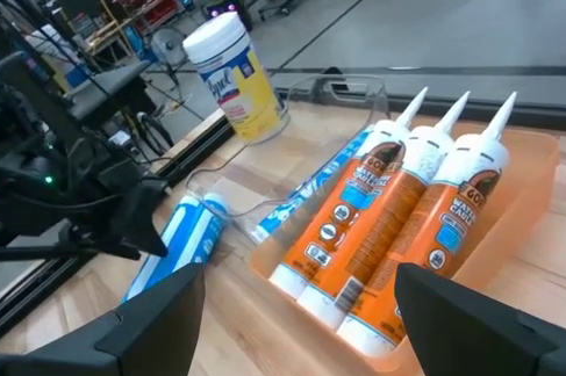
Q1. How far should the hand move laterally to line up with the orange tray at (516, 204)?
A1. 19 centimetres to the right

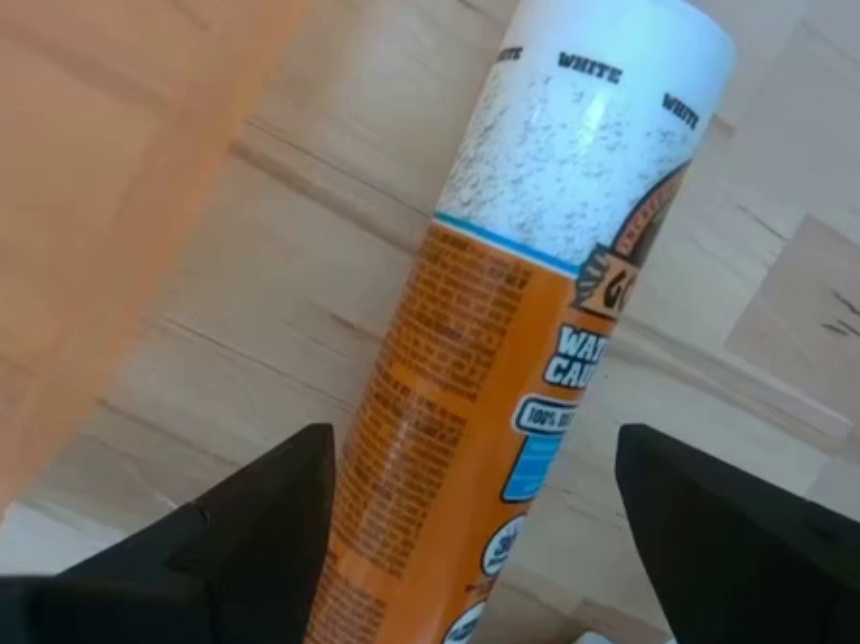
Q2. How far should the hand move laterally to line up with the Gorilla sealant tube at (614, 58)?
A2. 3 centimetres to the right

